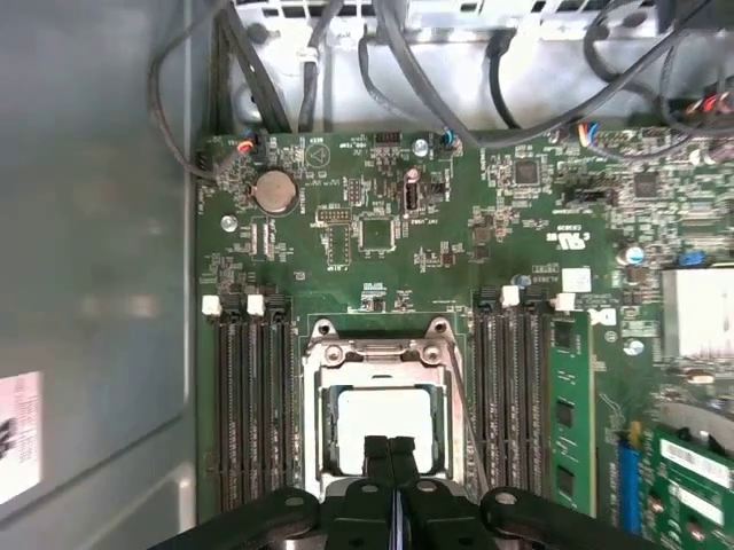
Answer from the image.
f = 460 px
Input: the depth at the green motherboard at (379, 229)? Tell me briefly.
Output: The depth is 22.2 centimeters.
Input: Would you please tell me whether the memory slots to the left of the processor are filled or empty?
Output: They look empty.
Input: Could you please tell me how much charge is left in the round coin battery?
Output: I can't tell how much charge the battery has left from a photo.
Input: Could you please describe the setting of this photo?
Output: It shows the inside of a grey metal computer case, with a green circuit board and cables.
